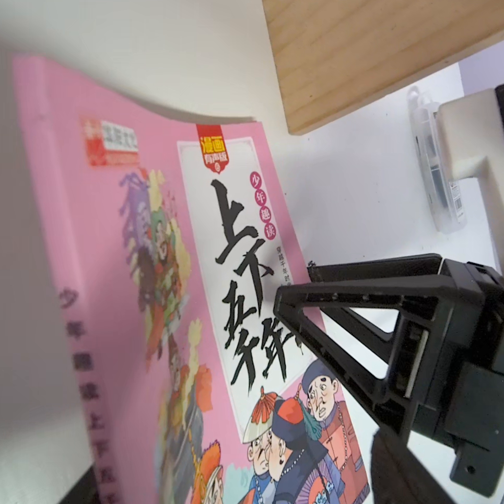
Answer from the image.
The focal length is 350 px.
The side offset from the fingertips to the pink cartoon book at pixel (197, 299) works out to 2.7 cm to the left.
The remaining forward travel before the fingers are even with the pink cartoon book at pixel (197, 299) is 6.4 cm.
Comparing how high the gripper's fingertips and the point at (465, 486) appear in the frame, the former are higher.
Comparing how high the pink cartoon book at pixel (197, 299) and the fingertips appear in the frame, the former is higher.
